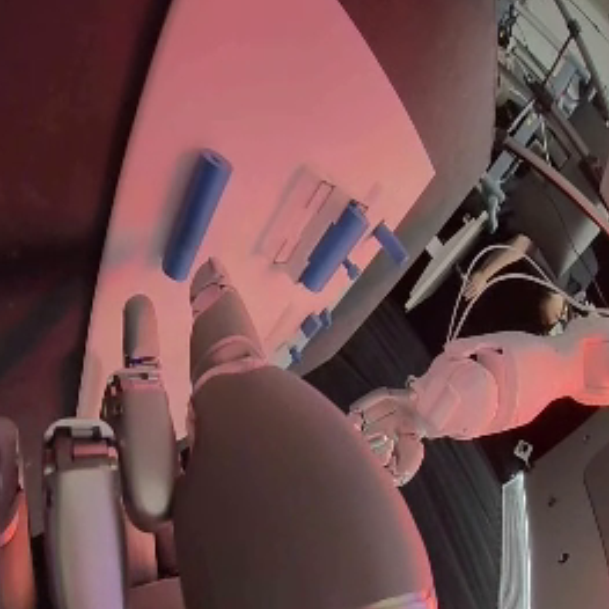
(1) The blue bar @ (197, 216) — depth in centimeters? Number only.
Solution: 12.5
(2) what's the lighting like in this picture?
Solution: there's a strong pinkish-red tint over much of the scene, with some darker areas around it.
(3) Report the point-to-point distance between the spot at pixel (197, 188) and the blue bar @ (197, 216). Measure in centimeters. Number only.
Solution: 1.0
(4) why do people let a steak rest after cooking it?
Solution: resting helps the meat hold on to its juices when you cut it.
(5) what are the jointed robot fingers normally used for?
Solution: gripping and handling things
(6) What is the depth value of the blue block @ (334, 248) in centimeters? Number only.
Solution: 23.3
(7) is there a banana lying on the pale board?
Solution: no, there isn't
